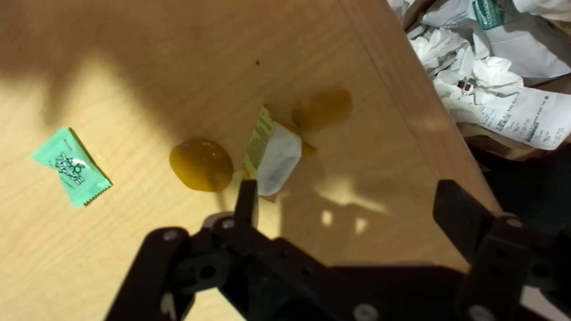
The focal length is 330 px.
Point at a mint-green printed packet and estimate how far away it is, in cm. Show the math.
Position in the image: (74, 167)
Edge pixels: (49, 138), (95, 198)
Span in pixels = √((95 − 49)² + (198 − 138)²) = 76 px
True span ≈ 5.9 cm
Depth = focal length × true span / span in pixels = 330 × 5.9 / 76 = 25.6 cm
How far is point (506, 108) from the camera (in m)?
0.53
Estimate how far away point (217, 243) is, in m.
0.11
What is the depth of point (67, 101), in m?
0.26
